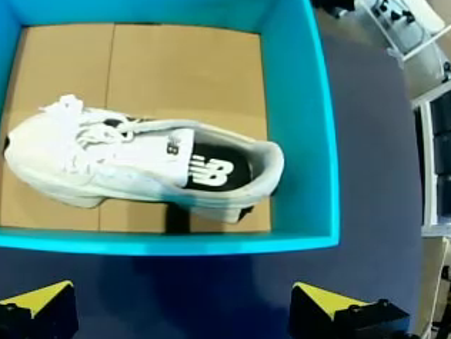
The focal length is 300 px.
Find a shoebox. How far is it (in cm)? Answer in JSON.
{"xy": [143, 12], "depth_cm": 35.6}
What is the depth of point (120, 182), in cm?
26.2
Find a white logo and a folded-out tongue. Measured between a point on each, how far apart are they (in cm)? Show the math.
White logo: at (213, 170), depth ≈ 32.1 cm
Folded-out tongue: at (161, 155), depth ≈ 25.7 cm
Difference in the image plane ≈ 5.1 cm
Depth difference = 32.1 − 25.7 = 6.4 cm
Total distance = √(difference in the image plane² + depth difference²) = √(5.1² + 6.4²) = 8.2 cm
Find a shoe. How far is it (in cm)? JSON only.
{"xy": [80, 155], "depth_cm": 26.4}
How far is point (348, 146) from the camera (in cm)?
40.6
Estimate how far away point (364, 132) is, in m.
0.41
